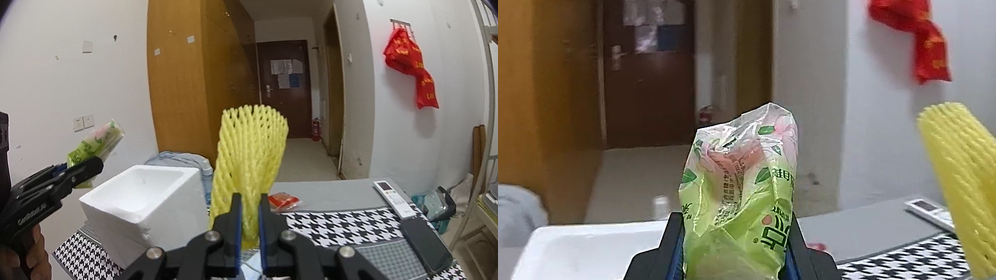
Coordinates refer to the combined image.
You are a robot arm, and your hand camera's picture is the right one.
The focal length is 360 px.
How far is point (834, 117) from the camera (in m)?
1.56
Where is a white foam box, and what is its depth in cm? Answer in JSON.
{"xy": [588, 248], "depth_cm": 27.3}
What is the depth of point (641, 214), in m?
2.30
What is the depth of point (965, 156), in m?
0.19
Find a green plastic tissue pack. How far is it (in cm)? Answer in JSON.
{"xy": [736, 219], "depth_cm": 9.6}
